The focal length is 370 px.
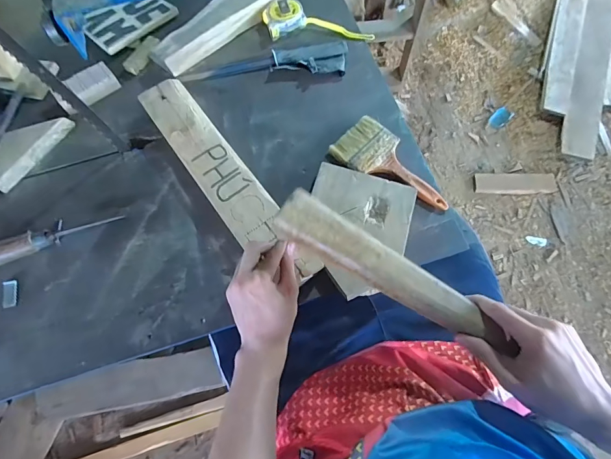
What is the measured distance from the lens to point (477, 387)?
1.360ft

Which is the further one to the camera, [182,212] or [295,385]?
[182,212]

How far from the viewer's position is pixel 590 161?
141.5 centimetres

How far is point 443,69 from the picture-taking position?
1625 millimetres

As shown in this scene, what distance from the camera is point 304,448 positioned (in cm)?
40.6

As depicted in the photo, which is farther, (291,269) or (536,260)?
(536,260)

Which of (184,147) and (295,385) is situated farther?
(184,147)

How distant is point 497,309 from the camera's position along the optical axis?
0.38m

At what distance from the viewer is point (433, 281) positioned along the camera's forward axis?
395 millimetres

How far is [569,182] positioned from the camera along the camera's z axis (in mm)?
1390

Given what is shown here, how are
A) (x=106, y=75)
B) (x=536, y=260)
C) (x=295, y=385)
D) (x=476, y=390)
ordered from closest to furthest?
(x=476, y=390)
(x=295, y=385)
(x=106, y=75)
(x=536, y=260)

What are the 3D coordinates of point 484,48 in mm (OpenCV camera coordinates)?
(791, -801, 1640)

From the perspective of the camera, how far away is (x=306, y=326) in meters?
0.52

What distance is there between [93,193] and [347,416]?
0.48 m

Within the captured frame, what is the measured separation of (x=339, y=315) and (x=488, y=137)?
1284 mm

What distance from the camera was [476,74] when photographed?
1622 millimetres

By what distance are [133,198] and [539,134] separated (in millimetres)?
1562

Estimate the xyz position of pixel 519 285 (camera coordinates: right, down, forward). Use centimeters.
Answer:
(72.2, 18.9, 124.2)

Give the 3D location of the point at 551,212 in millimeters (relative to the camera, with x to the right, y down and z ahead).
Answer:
(897, -61, 1340)

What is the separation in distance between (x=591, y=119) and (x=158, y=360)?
182.2cm

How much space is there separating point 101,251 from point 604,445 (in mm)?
615

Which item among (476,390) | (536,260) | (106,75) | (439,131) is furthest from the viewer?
(439,131)

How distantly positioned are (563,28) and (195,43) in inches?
67.92
